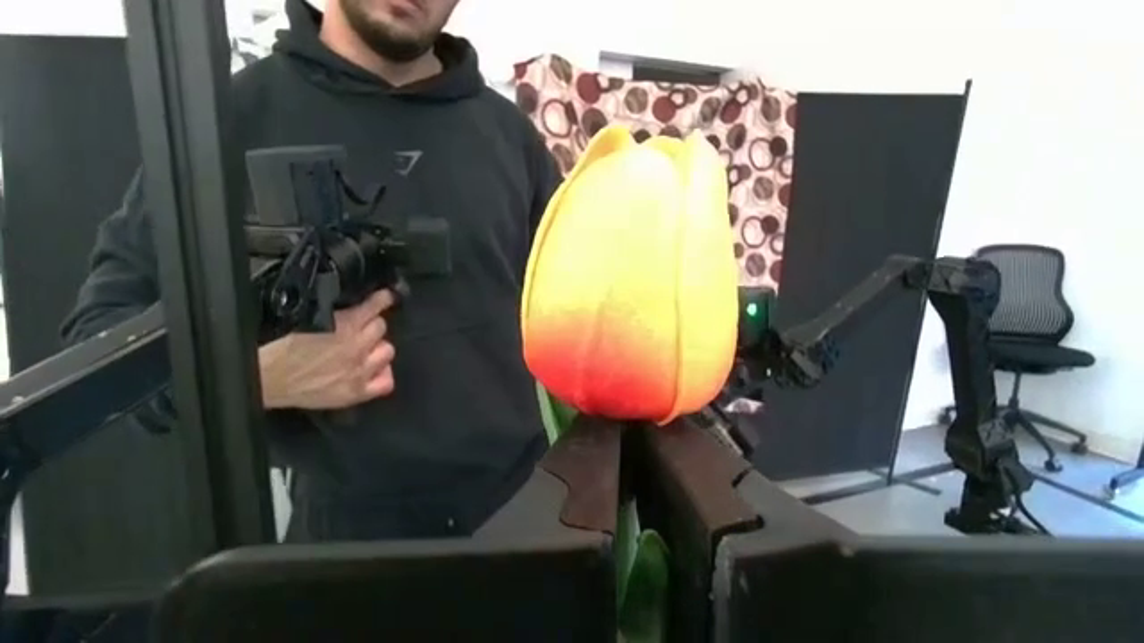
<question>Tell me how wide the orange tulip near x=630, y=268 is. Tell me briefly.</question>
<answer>Width-wise, the orange tulip near x=630, y=268 comes in at 1.4 inches.</answer>
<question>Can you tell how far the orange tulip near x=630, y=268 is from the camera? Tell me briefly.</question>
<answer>The orange tulip near x=630, y=268 appears at a camera distance of 3.6 inches.</answer>
